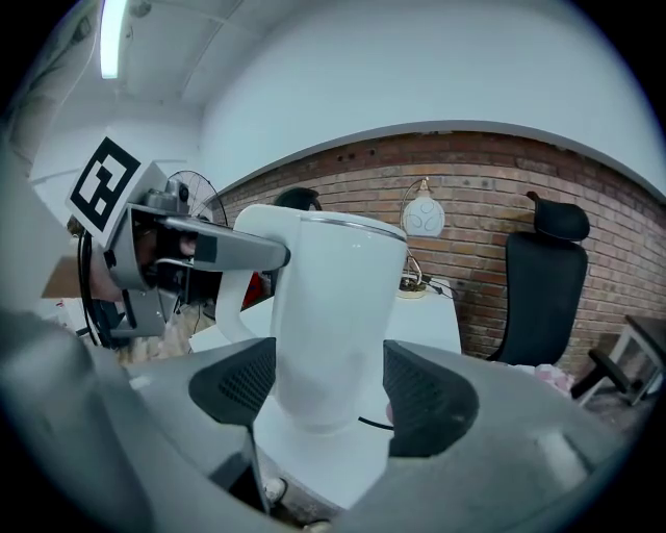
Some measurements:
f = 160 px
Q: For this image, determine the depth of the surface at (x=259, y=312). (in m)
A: About 0.481 meters
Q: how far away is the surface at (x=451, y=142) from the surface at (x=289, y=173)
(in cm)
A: About 98.3 centimeters
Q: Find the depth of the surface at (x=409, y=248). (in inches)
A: About 28.9 inches
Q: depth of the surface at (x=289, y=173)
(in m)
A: About 1.010 meters
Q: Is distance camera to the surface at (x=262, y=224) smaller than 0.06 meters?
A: No
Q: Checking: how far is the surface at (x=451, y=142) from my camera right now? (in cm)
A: About 49.4 centimeters
